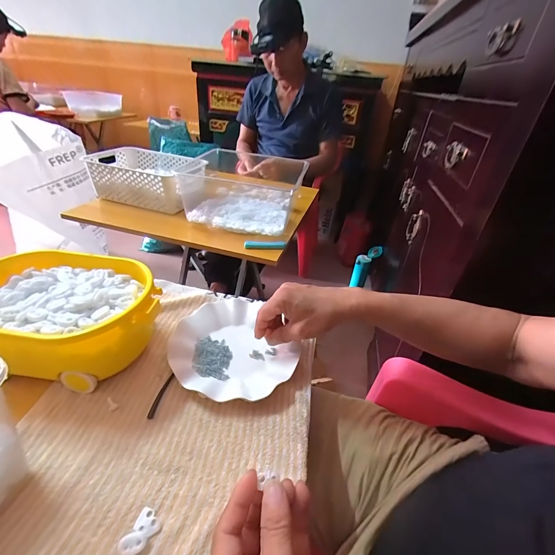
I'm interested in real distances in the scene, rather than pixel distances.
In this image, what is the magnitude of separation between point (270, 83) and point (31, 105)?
1542mm

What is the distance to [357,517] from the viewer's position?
1.202 ft

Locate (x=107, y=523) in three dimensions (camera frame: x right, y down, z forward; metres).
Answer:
(-0.154, 0.224, 0.272)

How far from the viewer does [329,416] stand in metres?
0.424

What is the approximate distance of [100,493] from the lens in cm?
29.0

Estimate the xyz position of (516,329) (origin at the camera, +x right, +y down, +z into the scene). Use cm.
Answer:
(29.1, 6.3, 36.3)

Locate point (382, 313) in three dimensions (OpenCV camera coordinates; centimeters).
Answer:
(13.6, 4.7, 38.5)

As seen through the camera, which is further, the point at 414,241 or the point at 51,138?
the point at 51,138

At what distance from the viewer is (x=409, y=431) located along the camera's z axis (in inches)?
16.27

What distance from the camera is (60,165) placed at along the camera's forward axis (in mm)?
1113

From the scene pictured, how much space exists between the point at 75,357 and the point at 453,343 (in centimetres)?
45.3

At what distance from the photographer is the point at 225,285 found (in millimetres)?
1214

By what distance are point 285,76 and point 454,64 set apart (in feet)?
2.123

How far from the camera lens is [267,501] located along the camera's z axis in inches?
8.79

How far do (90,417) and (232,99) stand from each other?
5.412 ft

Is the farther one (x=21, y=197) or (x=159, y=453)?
(x=21, y=197)

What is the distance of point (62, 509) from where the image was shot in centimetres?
27.9

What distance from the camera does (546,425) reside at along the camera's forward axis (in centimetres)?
39.5

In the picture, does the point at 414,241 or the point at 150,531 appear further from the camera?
the point at 414,241

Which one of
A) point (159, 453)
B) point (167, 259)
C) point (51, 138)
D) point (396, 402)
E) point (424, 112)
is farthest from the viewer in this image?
point (167, 259)

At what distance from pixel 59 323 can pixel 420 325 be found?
436 mm

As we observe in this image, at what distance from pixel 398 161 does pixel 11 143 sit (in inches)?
60.19

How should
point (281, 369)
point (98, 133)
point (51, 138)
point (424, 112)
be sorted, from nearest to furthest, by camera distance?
point (281, 369) → point (424, 112) → point (51, 138) → point (98, 133)
